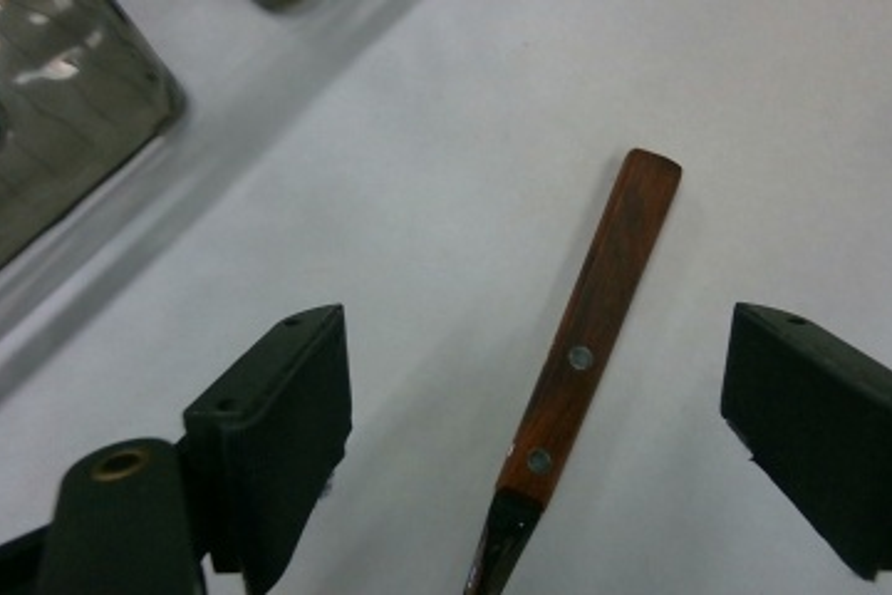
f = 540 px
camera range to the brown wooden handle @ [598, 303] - 13.6 centimetres
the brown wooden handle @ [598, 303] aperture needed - 1.3 centimetres
